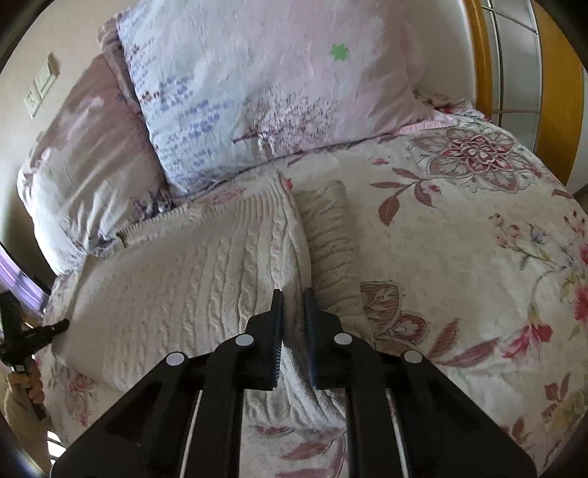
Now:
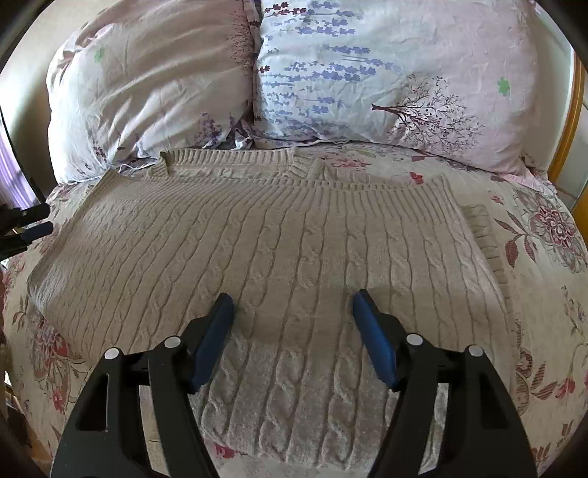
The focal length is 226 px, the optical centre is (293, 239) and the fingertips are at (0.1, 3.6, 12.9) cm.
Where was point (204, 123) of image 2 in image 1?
[133, 204]
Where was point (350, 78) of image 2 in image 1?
[206, 129]
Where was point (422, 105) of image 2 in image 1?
[270, 118]
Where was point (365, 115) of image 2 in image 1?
[231, 151]
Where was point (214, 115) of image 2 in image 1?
[137, 196]
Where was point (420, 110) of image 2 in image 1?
[270, 122]
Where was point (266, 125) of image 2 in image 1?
[175, 188]
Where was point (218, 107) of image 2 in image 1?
[138, 189]
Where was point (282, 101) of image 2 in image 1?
[174, 168]
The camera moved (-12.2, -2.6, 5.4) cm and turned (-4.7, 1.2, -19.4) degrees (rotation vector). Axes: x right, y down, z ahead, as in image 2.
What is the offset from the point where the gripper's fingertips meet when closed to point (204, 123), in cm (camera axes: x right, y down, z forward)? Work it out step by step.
Match in image 1: (133, 204)
Lens distortion: too large to triangulate
Estimated depth ≈ 23.2 cm
Right of the camera ≈ -10.7 cm
Down from the camera ≈ -13.9 cm
Offset = (right, down, depth) - fingertips = (-10.7, -13.9, 23.2) - (0.1, 3.6, 12.9) = (-10.8, -17.5, 10.3) cm
Between the fingers? no
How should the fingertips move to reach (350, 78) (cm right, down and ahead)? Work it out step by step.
Match in image 1: (206, 129)
Lens distortion: too large to triangulate
Estimated depth ≈ 18.9 cm
Right of the camera ≈ 6.0 cm
Down from the camera ≈ -17.0 cm
Offset = (right, down, depth) - fingertips = (6.0, -17.0, 18.9) - (0.1, 3.6, 12.9) = (5.9, -20.6, 6.0) cm
Between the fingers? no
